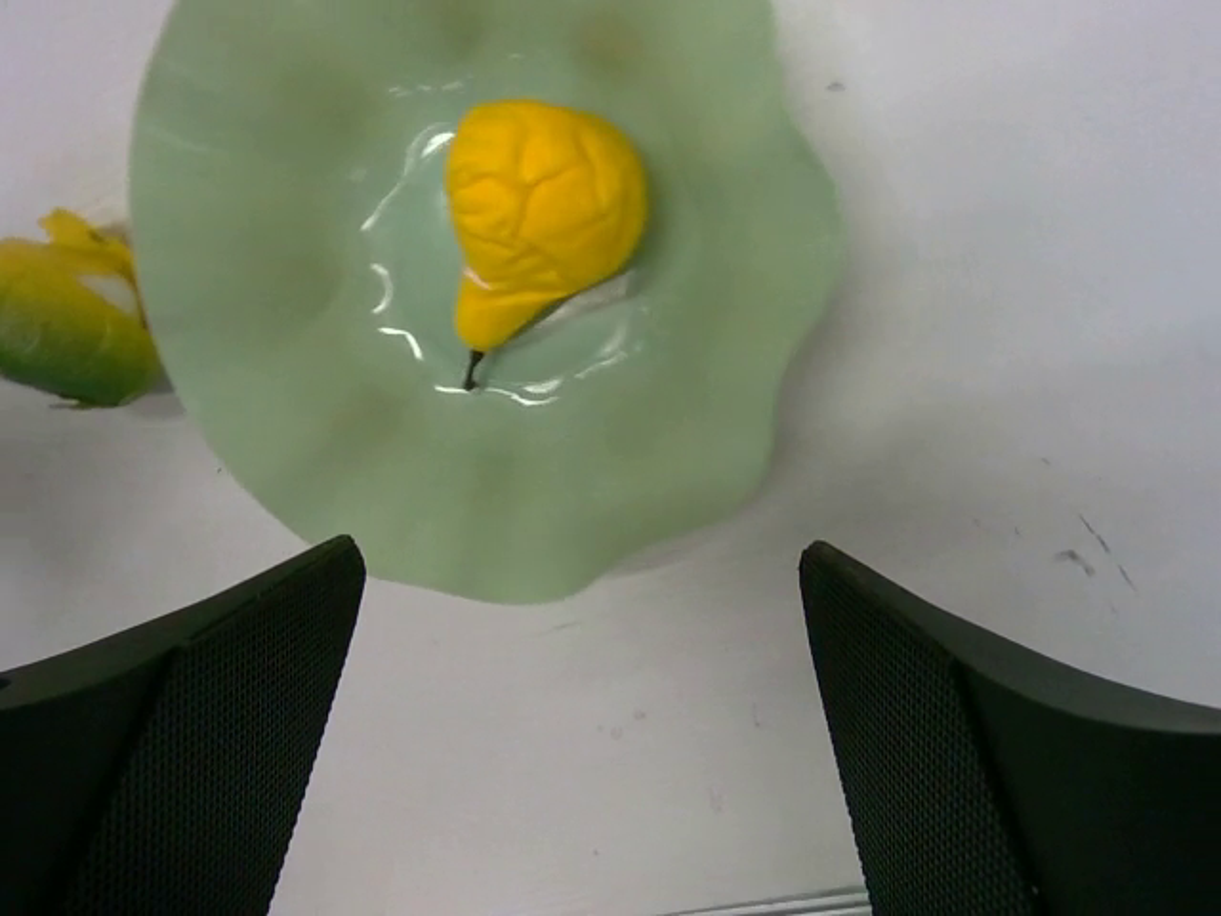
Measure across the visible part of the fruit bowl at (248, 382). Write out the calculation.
Real size ≈ 21.9 cm
Edge pixels: (144, 301), (827, 301)
Size in pixels = 827 − 144 = 683 px
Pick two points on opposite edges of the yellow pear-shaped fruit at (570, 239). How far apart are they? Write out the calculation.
Real size ≈ 5.5 cm
Edge pixels: (459, 246), (642, 235)
Size in pixels = √((642 − 459)² + (246 − 235)²) = 183 px
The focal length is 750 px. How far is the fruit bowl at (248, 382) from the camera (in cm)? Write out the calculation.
Distance from the camera = focal length × real size / size in pixels = 750 × 21.9 / 683 = 24.0 cm
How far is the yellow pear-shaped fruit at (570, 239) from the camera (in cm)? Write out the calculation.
Distance from the camera = focal length × real size / size in pixels = 750 × 5.5 / 183 = 22.5 cm
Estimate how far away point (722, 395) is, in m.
0.23
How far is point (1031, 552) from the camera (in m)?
0.27
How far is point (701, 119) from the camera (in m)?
0.22
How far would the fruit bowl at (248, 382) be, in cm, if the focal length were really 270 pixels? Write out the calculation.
Distance from the camera = focal length × real size / size in pixels = 270 × 21.9 / 683 = 8.7 cm
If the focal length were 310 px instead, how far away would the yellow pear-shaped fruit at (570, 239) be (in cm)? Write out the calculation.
Distance from the camera = focal length × real size / size in pixels = 310 × 5.5 / 183 = 9.3 cm
